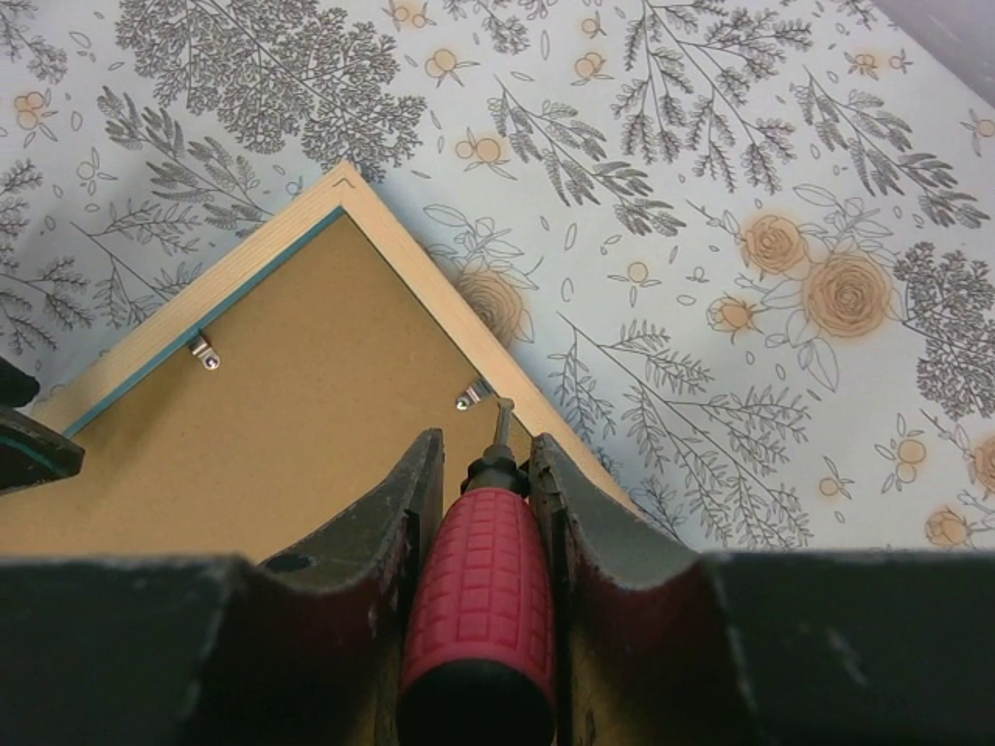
**Question:** How far must you still advance to be level with the small metal clip at pixel (198, 345)?
**Answer:** 10.1cm

**Question:** How far off is the red-handled screwdriver from whoever took this picture?
**Answer:** 8.2cm

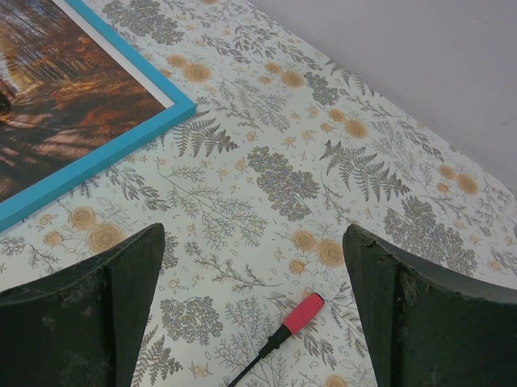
**Question:** How far must you still advance to be level with the red-handled screwdriver?
**Answer:** 5.2cm

